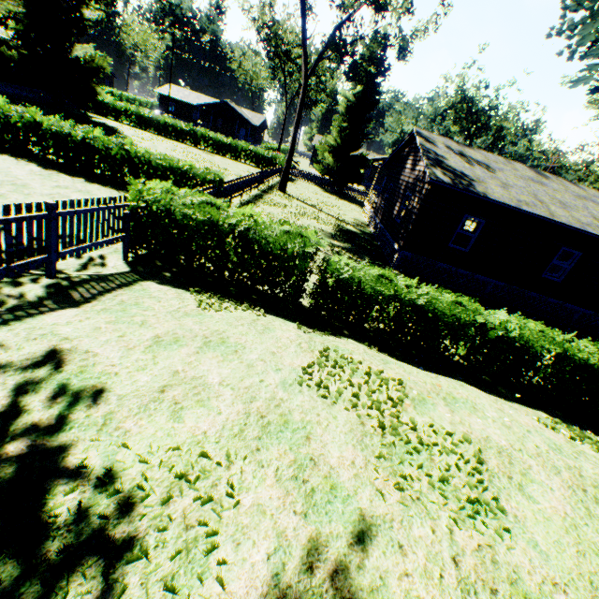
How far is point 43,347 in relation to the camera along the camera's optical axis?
3.83 m

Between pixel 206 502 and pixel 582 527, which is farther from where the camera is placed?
pixel 582 527

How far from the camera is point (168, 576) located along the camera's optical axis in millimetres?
2033

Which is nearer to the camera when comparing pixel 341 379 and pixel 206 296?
pixel 341 379

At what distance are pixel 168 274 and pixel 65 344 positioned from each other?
4.56 meters

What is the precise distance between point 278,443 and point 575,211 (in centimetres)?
1788

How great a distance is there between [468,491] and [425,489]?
1.72 feet

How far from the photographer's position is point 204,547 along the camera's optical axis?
87.5 inches

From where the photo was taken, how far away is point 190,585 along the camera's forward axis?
6.58 feet

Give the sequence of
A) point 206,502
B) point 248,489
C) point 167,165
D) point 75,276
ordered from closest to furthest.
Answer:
point 206,502 < point 248,489 < point 75,276 < point 167,165

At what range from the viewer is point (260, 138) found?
68.4 m

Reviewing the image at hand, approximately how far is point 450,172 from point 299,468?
1424 cm

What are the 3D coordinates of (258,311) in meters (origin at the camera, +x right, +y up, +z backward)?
(-1.01, -0.29, -7.44)

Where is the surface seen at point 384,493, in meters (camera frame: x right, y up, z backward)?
(0.83, -1.91, -2.95)

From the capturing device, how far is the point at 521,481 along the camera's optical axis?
3.54 meters

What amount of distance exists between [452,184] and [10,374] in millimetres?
14172

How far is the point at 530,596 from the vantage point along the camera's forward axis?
236 cm

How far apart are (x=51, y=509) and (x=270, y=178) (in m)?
29.0

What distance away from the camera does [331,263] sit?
7.62 metres

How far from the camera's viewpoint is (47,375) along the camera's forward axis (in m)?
3.44

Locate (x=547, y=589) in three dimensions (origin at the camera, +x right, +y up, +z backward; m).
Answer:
(2.03, -2.37, -2.45)

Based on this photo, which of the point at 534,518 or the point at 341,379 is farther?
the point at 341,379

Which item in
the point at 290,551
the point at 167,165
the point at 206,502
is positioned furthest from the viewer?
the point at 167,165
